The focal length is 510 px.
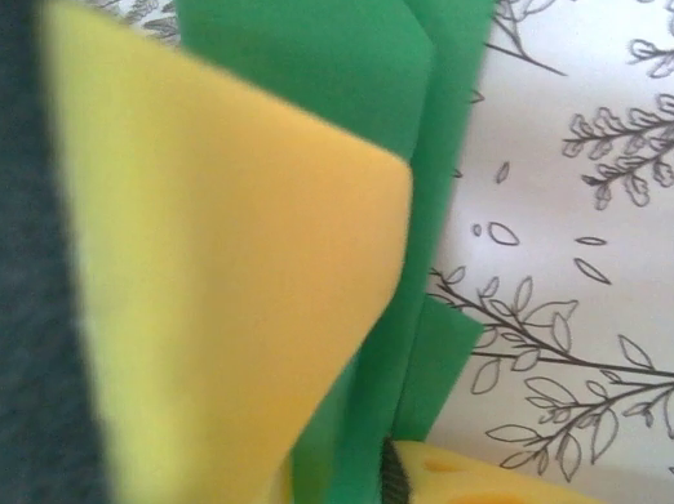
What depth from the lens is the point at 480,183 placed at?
82mm

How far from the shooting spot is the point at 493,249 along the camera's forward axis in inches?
3.22

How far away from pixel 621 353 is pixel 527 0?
0.055 meters

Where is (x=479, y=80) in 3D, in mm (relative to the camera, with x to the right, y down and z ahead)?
(23, -27, 81)

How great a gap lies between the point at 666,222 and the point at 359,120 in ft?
0.156

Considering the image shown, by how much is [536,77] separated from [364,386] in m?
0.058

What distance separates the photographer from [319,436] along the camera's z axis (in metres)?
0.091

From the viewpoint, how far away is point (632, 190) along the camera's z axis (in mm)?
72

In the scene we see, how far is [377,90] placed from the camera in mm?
82

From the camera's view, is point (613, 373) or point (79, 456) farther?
point (613, 373)

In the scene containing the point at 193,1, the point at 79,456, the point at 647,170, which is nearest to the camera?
the point at 79,456

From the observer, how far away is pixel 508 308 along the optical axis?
0.081 metres

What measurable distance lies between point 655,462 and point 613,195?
40 mm

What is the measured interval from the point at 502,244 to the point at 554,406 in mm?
27

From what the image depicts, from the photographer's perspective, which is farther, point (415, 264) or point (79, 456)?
point (415, 264)

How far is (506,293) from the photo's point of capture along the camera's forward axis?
0.266ft

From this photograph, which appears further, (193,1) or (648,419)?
(193,1)

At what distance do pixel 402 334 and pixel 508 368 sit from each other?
1.8 centimetres

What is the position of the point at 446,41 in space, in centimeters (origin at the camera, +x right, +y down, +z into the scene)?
(1.7, -3.3, 8.1)

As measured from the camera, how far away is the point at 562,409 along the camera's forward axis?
0.078 metres

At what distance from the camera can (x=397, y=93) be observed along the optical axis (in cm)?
8.2

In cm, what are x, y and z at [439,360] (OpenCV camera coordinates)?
(1.8, 1.9, 8.6)

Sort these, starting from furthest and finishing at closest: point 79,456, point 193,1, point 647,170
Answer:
point 193,1
point 647,170
point 79,456
